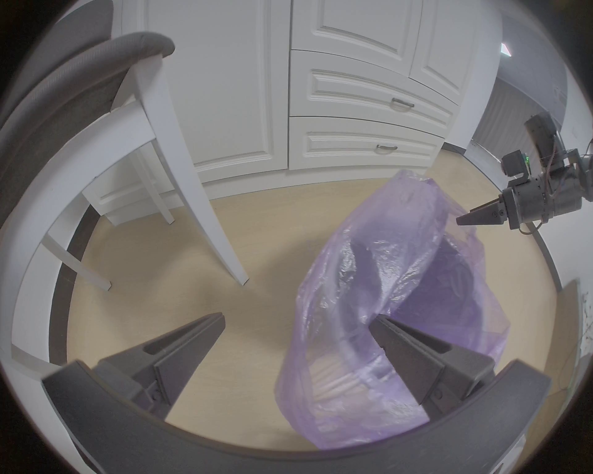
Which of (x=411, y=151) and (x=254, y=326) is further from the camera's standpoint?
(x=411, y=151)

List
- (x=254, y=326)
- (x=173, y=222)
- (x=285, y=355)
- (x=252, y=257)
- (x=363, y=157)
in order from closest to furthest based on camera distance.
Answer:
(x=285, y=355), (x=254, y=326), (x=252, y=257), (x=173, y=222), (x=363, y=157)

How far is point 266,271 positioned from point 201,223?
23.8 centimetres

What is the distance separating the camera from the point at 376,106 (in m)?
0.39

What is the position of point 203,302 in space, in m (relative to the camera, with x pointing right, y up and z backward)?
(-0.224, -0.158, -0.337)

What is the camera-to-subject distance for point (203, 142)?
0.37 m

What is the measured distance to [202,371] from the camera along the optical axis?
247 millimetres

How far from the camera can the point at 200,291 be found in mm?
353

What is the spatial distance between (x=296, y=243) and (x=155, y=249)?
45.6 cm

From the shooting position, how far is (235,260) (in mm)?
294

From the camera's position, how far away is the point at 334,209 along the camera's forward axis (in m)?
0.54

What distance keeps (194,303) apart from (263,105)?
53.6 cm

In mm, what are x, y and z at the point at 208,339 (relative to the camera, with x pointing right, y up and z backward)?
(-49, -58, -74)

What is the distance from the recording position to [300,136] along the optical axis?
44.4 centimetres

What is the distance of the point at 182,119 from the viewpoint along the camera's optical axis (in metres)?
0.30

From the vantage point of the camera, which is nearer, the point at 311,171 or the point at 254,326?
the point at 254,326

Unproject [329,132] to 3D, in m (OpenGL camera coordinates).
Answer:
(0.107, 0.337, -0.451)

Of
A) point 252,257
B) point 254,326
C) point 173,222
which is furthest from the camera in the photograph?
point 173,222

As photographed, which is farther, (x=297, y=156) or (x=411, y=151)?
(x=411, y=151)

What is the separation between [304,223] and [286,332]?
0.32 meters

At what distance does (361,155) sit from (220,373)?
0.78 m

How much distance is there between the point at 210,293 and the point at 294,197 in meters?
0.41

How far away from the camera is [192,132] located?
0.34 metres
